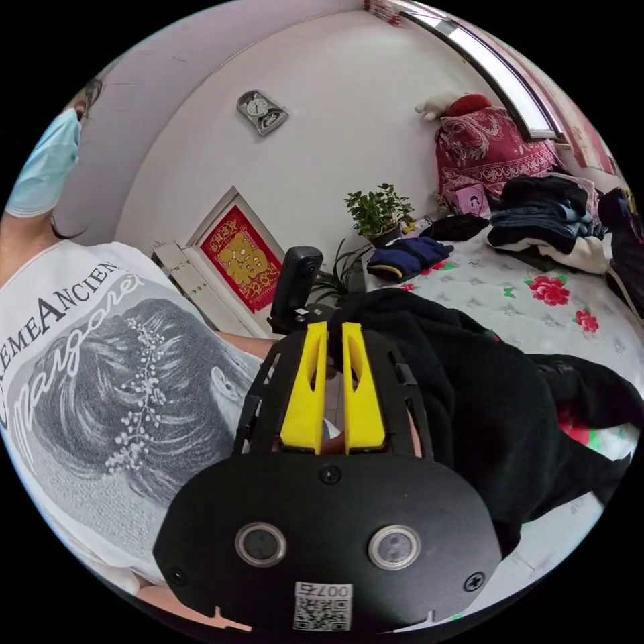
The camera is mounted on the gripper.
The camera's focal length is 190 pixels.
What's the depth of pixel x=233, y=221 in this frame?
173 centimetres or so.

Depth ordering question: pixel x=377, y=176 in front of pixel x=238, y=272 relative to the camera?
yes

Quick one: depth of pixel x=211, y=182?
The depth is 134 centimetres.

How much is the distance from pixel x=458, y=217 to pixel x=373, y=282?
Estimated: 70 centimetres.

